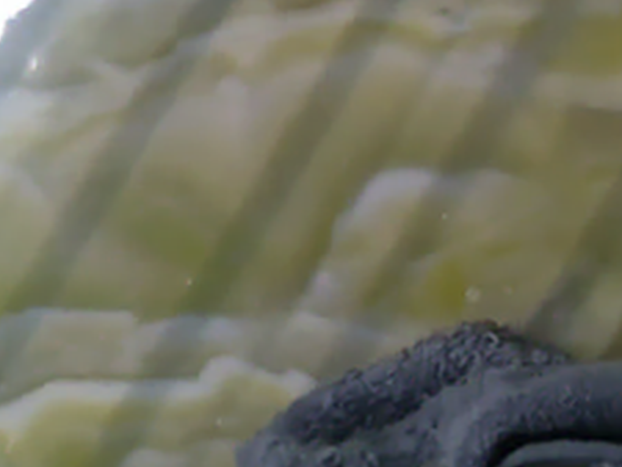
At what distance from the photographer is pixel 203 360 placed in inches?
13.13

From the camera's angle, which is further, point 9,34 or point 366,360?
point 9,34

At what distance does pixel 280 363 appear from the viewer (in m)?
0.328

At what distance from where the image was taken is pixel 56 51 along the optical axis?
0.343 m

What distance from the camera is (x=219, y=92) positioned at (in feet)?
1.088

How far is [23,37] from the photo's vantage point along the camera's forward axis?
0.346 metres

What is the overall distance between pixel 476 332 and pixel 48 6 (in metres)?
0.144

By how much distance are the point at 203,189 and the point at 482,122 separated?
2.96 inches

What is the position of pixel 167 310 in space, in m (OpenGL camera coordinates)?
(-0.037, -0.020, -0.336)

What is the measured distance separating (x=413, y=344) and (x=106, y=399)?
8.2 cm

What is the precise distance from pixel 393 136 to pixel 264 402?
7.6cm

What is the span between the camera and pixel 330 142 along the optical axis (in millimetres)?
324

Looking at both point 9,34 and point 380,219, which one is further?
point 9,34

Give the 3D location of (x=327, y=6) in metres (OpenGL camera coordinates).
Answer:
(0.004, 0.059, -0.324)

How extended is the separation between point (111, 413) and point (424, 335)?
8.5 cm

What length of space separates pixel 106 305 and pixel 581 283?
124 millimetres

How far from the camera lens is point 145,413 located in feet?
1.108

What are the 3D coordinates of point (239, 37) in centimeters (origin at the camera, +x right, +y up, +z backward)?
(-1.9, 5.1, -33.0)

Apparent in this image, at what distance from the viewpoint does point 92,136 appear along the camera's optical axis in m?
0.341

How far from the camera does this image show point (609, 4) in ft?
0.999
